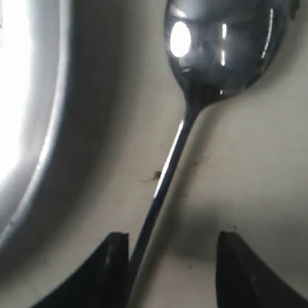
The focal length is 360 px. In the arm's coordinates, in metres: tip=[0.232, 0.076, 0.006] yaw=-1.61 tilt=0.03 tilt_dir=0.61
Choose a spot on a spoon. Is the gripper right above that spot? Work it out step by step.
Spoon: pixel (191, 110)
Going straight down, the gripper lands at: (174, 230)
Gap right in the image ≈ 0.004 m
Gap up in the image ≈ 0.046 m
Image right, in the arm's axes = (cos(yaw), sin(yaw)) = (cos(-1.61), sin(-1.61)) = (-0.039, -0.999)
Image up, in the arm's axes = (-sin(yaw), cos(yaw)) = (0.999, -0.039)
Move = gap right × image right + gap up × image up = 0.004 × (-0.039, -0.999) + 0.046 × (0.999, -0.039) = (0.046, -0.006) m
Goal = tip + move = (0.232, 0.076) + (0.046, -0.006) = (0.278, 0.070) m
Distance to move = √(0.046² + (-0.006)²) = 0.046 m
Lined up (within 0.02 m)? 0.046 ≥ 0.02, so no
